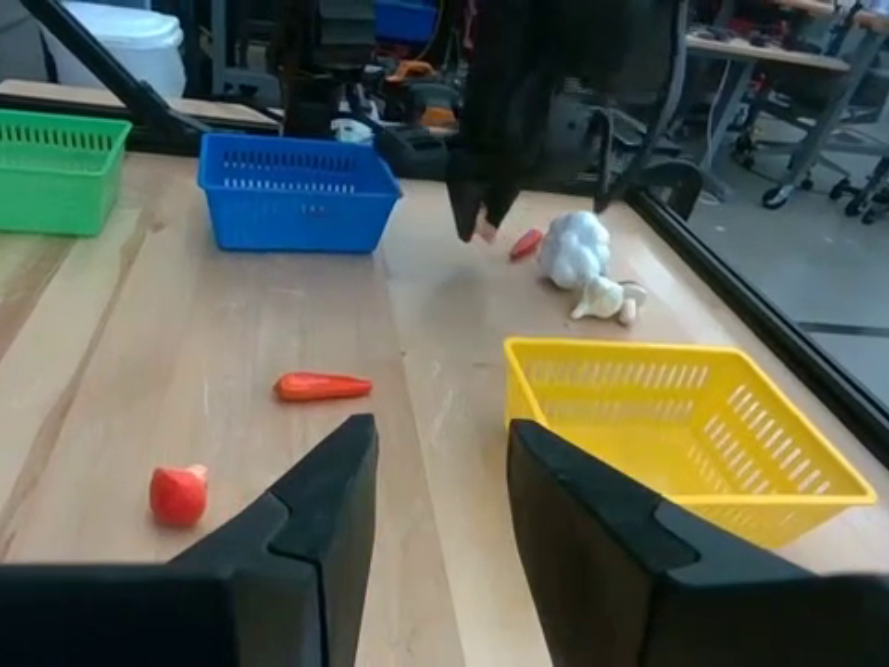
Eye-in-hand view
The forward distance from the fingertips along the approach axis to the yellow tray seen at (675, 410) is 23 cm.
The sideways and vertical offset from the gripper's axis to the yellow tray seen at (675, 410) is 16 cm to the right and 11 cm down.
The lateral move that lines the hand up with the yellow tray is 16 cm to the right.
